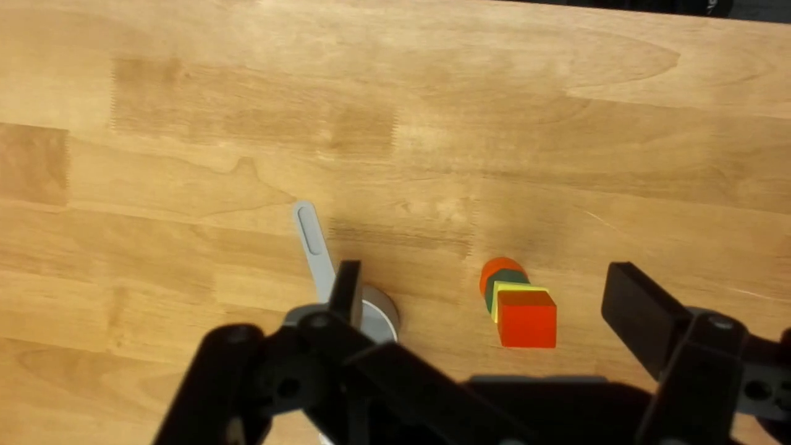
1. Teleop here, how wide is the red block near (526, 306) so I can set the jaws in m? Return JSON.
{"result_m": 0.03}
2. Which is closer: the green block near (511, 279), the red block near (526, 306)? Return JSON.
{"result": "red block"}
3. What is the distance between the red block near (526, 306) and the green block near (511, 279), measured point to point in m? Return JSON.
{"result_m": 0.07}
